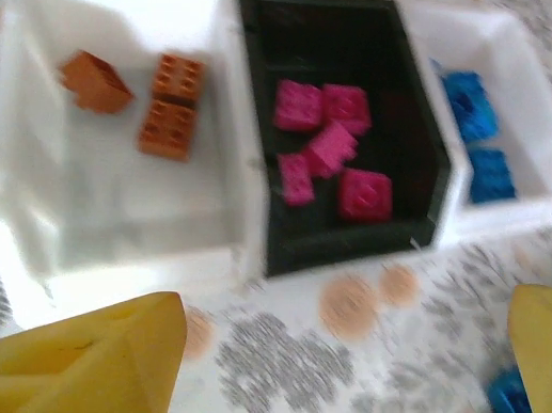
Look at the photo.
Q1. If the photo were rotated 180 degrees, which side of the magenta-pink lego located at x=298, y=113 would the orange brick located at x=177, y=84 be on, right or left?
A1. right

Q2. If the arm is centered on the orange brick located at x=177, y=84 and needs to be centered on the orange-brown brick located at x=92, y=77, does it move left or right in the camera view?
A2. left

